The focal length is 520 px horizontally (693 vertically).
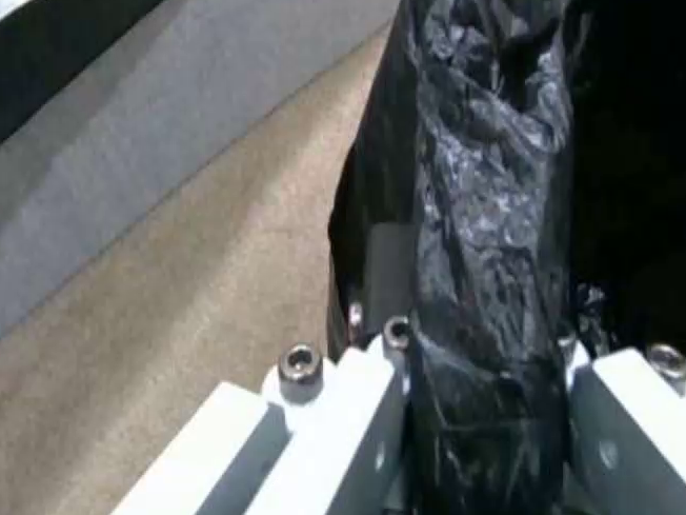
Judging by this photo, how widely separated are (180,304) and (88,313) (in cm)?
8.8

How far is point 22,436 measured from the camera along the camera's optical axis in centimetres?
48.5

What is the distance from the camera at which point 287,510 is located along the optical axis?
0.07 m

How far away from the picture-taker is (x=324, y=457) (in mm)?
78

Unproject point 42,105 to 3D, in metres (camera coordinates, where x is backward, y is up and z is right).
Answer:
(-0.386, 0.082, -0.213)

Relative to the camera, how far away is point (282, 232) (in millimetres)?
558

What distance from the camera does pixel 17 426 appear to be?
48.9 centimetres

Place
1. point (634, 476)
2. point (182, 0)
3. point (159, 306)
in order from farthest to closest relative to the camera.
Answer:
point (159, 306) > point (182, 0) > point (634, 476)

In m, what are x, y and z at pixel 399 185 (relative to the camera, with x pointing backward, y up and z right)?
(-0.134, 0.014, 0.015)

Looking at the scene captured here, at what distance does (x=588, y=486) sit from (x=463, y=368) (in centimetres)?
2.9

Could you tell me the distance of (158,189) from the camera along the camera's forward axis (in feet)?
1.85

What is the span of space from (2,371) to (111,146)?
18.4 cm

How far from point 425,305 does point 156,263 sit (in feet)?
1.64

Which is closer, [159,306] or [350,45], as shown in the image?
[159,306]

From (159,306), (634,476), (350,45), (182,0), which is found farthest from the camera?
(350,45)

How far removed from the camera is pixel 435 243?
0.316 feet

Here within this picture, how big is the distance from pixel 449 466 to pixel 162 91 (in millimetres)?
471

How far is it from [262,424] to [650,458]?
0.06 m

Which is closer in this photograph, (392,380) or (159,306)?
(392,380)

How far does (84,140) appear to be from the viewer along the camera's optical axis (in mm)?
465

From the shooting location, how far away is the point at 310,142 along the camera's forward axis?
60.6cm

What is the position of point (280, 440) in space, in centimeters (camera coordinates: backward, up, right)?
(-9.0, -2.3, -1.0)

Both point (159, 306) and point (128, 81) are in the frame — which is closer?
point (128, 81)
